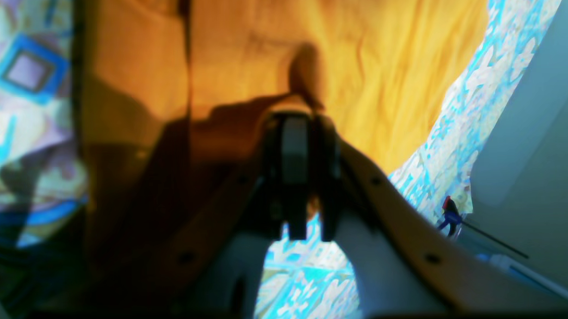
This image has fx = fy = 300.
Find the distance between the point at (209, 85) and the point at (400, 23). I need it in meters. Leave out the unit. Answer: 0.116
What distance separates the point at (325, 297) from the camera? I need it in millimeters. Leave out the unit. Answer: 345
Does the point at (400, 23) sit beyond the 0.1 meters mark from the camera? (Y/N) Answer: Y
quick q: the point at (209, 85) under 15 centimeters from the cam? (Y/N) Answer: Y
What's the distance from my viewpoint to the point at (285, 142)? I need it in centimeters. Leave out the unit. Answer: 9.3
